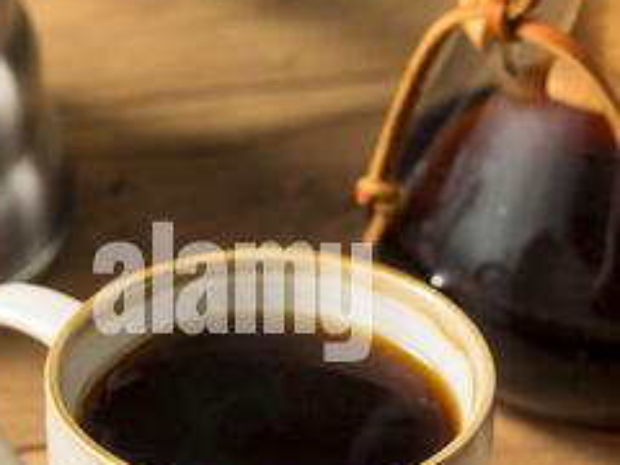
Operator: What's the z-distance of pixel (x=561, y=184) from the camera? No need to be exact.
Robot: 69 cm
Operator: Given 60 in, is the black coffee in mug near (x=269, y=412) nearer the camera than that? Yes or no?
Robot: yes
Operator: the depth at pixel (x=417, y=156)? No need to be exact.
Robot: 73 cm
